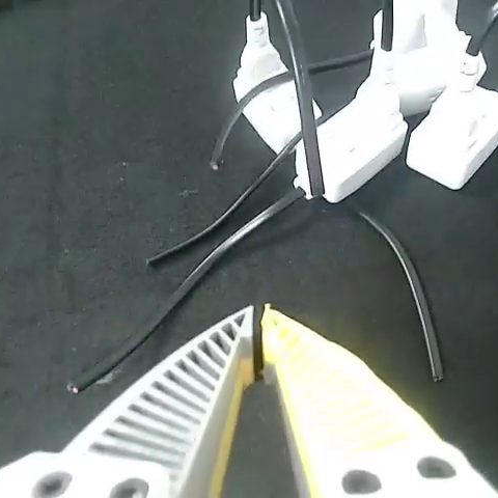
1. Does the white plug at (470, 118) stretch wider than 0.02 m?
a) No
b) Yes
b)
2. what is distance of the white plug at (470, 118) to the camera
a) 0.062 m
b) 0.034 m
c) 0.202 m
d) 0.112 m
c)
